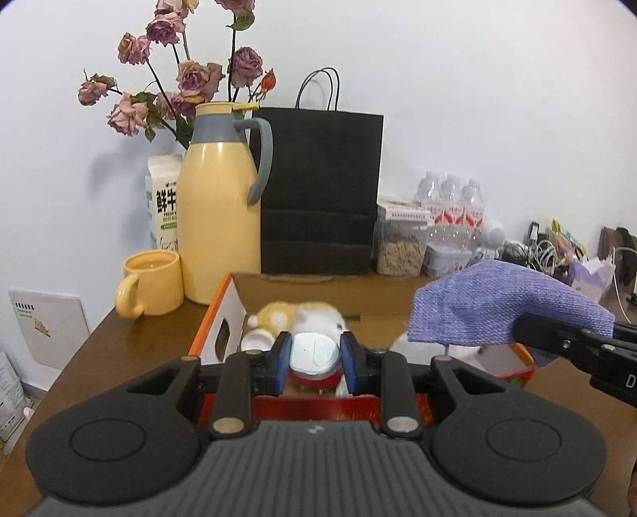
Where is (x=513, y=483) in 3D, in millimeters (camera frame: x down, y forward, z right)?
(40, 34, 36)

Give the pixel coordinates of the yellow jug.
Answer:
[219, 223]

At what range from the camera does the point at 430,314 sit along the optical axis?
0.183 meters

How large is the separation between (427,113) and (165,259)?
64.9 centimetres

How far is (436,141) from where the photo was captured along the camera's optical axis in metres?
0.641

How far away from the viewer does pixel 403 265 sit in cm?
60.3

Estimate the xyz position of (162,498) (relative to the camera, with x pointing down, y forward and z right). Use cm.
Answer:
(4.0, 3.4, -2.7)

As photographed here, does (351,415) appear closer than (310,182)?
Yes

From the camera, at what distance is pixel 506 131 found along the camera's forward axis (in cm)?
63.8

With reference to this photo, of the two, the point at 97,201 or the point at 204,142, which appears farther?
the point at 97,201

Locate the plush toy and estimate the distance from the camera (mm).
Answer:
(300,318), 278 mm

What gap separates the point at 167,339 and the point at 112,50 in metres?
0.732

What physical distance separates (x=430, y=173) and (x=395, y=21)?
0.401 m

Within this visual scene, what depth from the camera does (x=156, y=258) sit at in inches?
17.42

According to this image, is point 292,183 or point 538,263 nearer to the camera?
point 292,183

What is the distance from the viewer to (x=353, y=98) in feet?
1.943

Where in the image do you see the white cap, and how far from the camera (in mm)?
[315,352], 133 mm

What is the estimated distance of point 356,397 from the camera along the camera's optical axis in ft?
0.659

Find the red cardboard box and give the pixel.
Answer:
(217, 318)

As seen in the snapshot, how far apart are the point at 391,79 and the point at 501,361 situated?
62.3 cm

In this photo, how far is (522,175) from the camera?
687 millimetres
